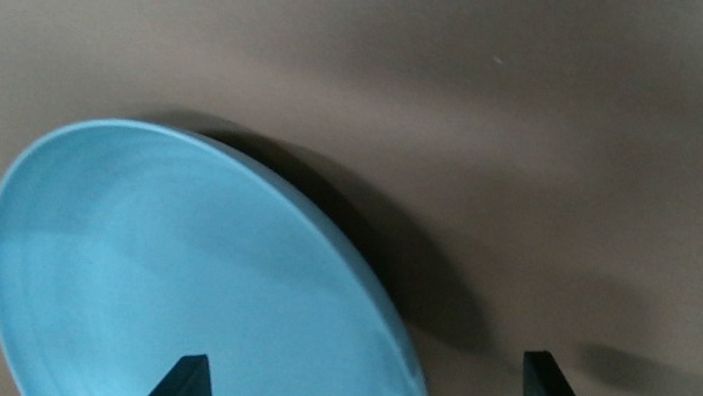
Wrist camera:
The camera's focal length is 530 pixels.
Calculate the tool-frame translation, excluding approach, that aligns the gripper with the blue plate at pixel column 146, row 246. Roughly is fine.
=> Move 9 centimeters left and 2 centimeters up.
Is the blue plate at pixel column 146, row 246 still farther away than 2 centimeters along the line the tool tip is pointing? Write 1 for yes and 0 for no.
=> 1
